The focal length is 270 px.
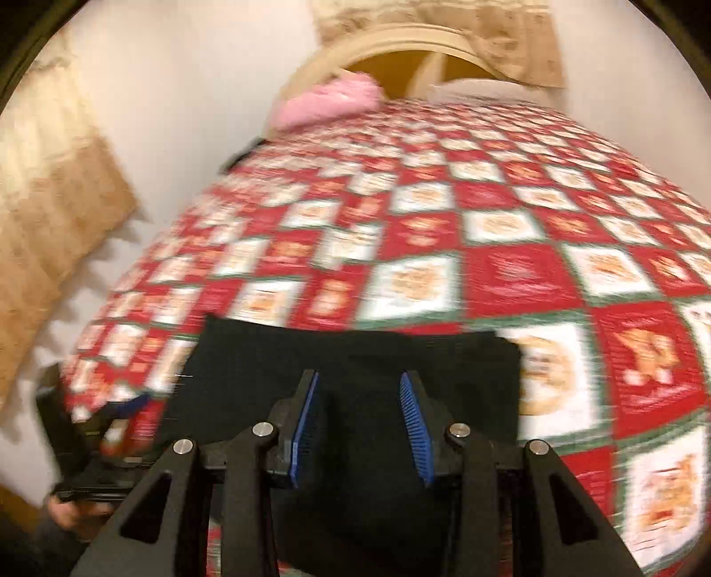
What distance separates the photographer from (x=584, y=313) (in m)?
0.14

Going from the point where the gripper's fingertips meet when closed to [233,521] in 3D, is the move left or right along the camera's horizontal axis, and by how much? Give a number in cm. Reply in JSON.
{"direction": "left", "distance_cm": 3.0}

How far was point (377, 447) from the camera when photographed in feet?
0.49

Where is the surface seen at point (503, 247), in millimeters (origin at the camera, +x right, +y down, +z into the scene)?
(140, -54, 230)

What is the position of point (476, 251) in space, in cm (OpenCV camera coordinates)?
(11.3, -5.1, 23.9)

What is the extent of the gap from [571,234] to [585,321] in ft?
0.45

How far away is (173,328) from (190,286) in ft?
0.30

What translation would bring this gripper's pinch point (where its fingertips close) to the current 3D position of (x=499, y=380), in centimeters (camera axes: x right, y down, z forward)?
(8.5, 0.9, 1.5)

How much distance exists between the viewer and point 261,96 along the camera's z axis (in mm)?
1427

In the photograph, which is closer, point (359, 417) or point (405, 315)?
point (359, 417)

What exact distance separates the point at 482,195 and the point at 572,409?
0.31 m

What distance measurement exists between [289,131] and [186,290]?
1.25 m

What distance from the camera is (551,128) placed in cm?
56.1

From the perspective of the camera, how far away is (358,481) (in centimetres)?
13.7

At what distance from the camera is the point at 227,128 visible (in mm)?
1630

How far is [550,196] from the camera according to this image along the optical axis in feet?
0.98

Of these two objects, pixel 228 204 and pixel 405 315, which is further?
pixel 228 204

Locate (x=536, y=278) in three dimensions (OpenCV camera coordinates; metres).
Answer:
(0.143, -0.021, 0.185)

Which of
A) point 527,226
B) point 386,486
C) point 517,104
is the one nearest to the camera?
point 386,486

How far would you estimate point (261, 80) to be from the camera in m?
1.33

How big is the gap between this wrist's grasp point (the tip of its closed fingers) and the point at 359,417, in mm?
52

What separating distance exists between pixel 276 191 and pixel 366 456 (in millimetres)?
562

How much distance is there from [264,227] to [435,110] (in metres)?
0.93

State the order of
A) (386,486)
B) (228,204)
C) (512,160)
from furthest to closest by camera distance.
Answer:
1. (228,204)
2. (512,160)
3. (386,486)

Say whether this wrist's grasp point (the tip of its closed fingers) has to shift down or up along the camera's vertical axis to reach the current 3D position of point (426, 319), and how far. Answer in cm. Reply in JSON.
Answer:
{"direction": "up", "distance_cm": 2.6}

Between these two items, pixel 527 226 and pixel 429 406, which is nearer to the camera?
pixel 429 406

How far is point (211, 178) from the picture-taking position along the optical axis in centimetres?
176.2
